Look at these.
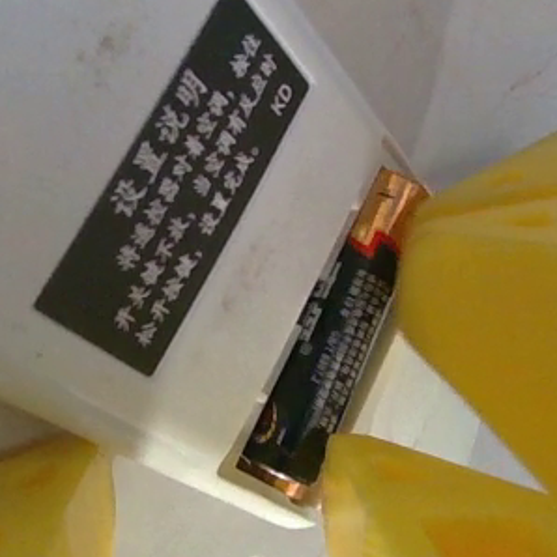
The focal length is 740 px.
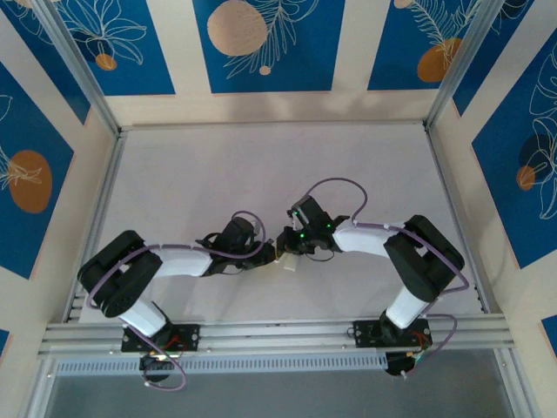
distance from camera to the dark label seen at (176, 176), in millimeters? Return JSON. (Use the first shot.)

{"value_mm": 72}

